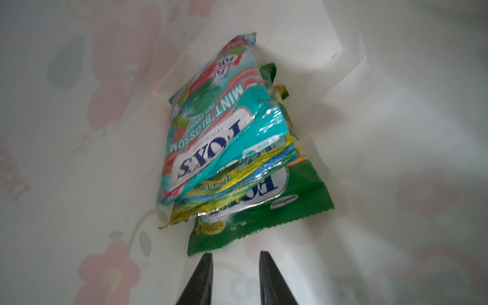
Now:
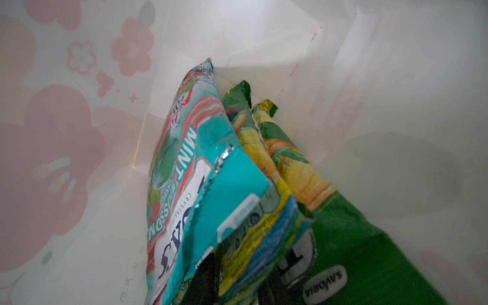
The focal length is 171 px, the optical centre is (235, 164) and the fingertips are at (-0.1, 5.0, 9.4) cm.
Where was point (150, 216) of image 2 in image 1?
[173, 136]
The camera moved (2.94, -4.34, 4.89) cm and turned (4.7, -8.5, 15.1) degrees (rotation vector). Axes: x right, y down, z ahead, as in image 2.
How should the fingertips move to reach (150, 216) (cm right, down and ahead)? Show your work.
Match in image 1: (173, 136)
Lens distortion: small, but non-square pixels can throw off triangulation
Estimated depth ≈ 13.8 cm
Right of the camera ≈ -6.8 cm
Down from the camera ≈ 3.9 cm
From the fingertips = (right, down, depth) - fingertips = (-6.8, 3.9, 13.8) - (-0.1, 5.0, 9.4) = (-6.7, -1.1, 4.4) cm
Would the fingertips close on that exact spot? no
